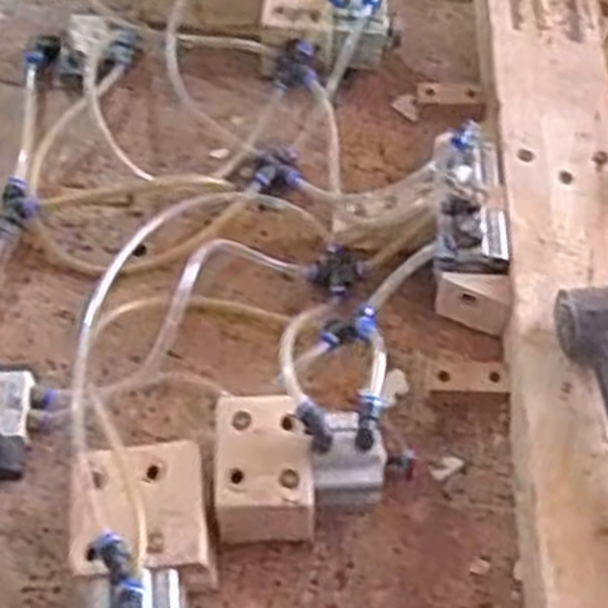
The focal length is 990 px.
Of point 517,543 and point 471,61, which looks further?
point 471,61

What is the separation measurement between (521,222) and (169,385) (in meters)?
0.293

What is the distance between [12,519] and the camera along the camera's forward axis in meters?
0.698

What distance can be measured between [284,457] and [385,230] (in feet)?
0.711

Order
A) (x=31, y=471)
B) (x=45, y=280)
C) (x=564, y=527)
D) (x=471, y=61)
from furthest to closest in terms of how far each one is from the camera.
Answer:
(x=471, y=61)
(x=45, y=280)
(x=31, y=471)
(x=564, y=527)

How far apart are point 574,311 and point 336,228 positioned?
214 millimetres

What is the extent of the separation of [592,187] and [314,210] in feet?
0.746

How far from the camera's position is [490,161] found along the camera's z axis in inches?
30.99

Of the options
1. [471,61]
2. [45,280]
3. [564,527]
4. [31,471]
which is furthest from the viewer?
[471,61]

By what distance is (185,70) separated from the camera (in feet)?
2.928

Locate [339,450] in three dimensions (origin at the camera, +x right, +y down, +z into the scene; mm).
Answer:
(23, 95, 651)

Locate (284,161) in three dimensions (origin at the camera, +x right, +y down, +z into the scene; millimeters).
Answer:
(-16, -122, 845)

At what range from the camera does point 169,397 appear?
2.441ft

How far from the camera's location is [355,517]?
69.6 cm

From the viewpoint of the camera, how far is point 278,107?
85.9 cm

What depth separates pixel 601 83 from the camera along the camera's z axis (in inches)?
32.56

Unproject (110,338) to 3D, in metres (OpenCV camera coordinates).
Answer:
(-0.148, 0.025, 0.764)

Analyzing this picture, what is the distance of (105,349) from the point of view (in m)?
0.758

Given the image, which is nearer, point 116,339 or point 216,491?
point 216,491

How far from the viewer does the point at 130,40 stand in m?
0.907

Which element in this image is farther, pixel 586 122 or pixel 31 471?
pixel 586 122

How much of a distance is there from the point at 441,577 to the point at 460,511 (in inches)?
1.92

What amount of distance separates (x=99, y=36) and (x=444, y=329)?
0.417 meters
